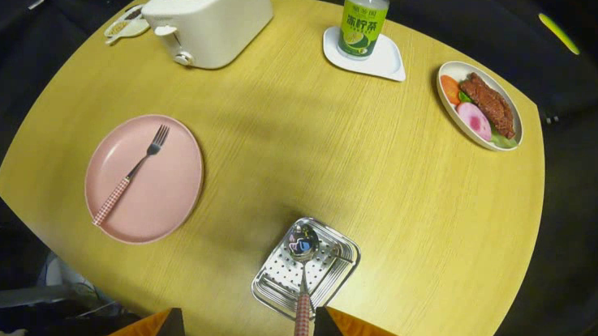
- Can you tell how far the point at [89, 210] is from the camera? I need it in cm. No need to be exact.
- I'd estimate 30 centimeters.
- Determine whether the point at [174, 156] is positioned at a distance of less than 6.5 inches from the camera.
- Nope.
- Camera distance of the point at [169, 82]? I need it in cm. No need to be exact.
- I'd say 40 centimeters.
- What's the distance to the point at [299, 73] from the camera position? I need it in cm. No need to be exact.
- Depth: 41 centimeters.
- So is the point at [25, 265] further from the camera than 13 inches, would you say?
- Yep.
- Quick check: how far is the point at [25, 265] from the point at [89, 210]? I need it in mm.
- Somewhere around 1177 millimeters.
